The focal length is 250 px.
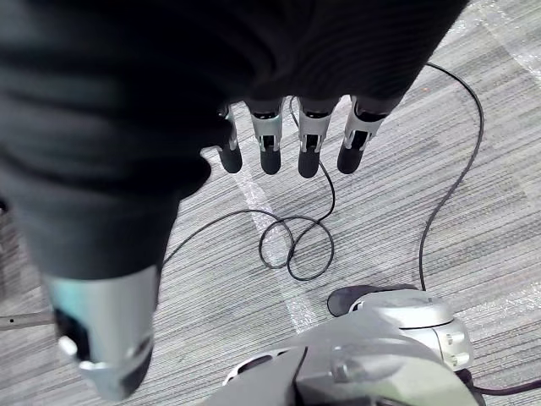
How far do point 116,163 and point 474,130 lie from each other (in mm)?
725

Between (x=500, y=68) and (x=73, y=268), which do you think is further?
(x=500, y=68)

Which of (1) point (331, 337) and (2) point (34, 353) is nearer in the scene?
(1) point (331, 337)

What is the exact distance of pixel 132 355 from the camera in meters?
0.072

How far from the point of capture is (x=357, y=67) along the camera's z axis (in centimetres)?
7.5

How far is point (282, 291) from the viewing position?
0.618m

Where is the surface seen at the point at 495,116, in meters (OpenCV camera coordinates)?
(0.500, -0.208, 0.549)

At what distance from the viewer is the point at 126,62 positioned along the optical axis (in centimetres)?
4.4

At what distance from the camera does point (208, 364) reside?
2.069ft

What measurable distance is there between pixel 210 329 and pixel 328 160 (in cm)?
52.1

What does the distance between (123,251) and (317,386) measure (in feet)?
0.370

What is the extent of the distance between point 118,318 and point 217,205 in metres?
0.656

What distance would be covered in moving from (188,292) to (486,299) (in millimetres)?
661

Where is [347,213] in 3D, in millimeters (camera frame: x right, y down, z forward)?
(198, 2, 611)

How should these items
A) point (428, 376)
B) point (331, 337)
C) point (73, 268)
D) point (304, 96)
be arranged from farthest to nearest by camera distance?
point (331, 337), point (428, 376), point (304, 96), point (73, 268)

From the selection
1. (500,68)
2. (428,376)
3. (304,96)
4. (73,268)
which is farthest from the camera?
(500,68)

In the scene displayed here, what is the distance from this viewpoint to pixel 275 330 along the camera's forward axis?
605 millimetres

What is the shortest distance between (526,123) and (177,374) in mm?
979

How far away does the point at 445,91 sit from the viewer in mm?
594

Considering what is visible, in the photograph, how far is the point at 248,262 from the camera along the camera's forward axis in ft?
2.146

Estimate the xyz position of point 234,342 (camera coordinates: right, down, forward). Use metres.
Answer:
(-0.071, 0.314, 0.624)

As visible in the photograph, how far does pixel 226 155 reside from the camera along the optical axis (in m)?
0.199
